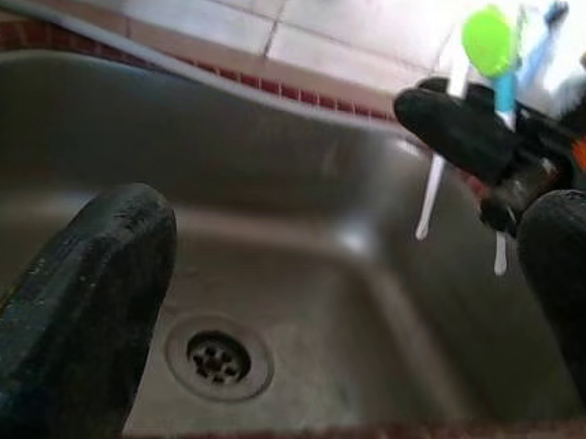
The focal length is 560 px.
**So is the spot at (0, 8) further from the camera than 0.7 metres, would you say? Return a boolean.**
False

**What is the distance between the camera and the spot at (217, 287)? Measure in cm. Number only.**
49.1

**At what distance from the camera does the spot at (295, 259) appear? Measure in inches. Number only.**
21.9

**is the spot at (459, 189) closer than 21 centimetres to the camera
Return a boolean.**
False

